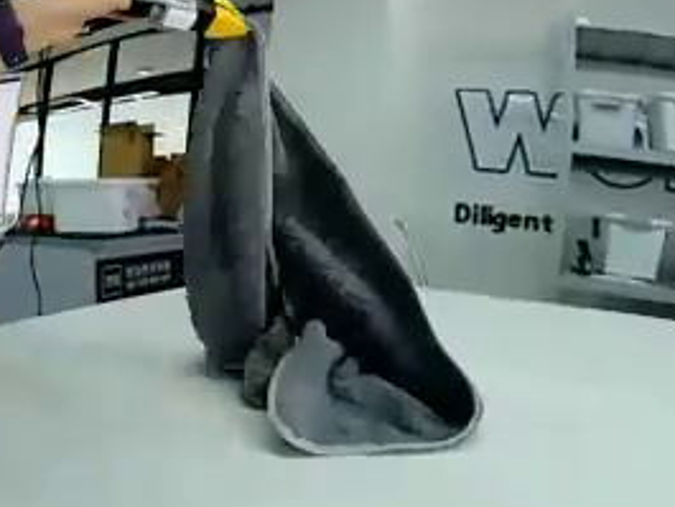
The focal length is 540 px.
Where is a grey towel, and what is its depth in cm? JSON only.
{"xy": [306, 307], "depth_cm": 48.0}
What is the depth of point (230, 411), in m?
0.452
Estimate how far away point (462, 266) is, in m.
2.866
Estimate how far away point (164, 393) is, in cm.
47.6
